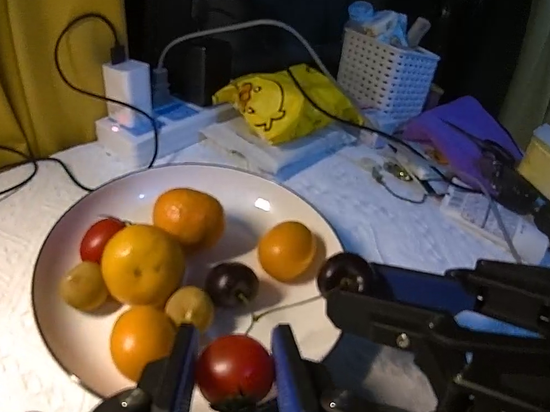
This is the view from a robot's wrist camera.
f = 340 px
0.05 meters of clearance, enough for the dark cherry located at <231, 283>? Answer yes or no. Yes.
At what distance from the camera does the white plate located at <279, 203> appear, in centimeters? 22.9
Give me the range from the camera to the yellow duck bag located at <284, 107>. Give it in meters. 0.273
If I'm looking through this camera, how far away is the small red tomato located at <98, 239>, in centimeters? 18.2
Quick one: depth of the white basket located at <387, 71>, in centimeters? 31.6
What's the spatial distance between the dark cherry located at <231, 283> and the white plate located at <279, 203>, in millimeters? 82
